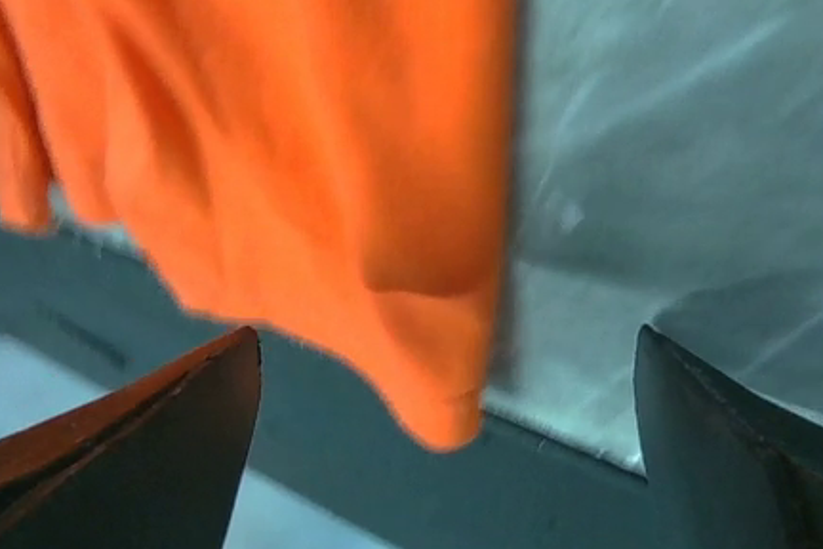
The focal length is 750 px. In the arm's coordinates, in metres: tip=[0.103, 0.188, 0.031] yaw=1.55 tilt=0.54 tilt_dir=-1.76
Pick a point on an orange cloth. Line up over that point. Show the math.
Orange cloth: pixel (212, 16)
Where the gripper would land: (476, 303)
Offset right in the image: about -0.065 m
Offset up in the image: about 0.046 m
Image right, in the arm's axes = (cos(yaw), sin(yaw)) = (cos(1.55), sin(1.55)) = (0.021, 1.000)
Image up, in the arm's axes = (-sin(yaw), cos(yaw)) = (-1.000, 0.021)
Move = offset right * image right + offset up * image up = -0.065 * (0.021, 1.000) + 0.046 * (-1.000, 0.021) = (-0.047, -0.064) m
Goal = tip + move = (0.103, 0.188) + (-0.047, -0.064) = (0.056, 0.124) m
Length of the move = sqrt((-0.047)^2 + (-0.064)^2) = 0.079 m
Lined up already (within 0.02 m)? 0.079 >= 0.02, so no
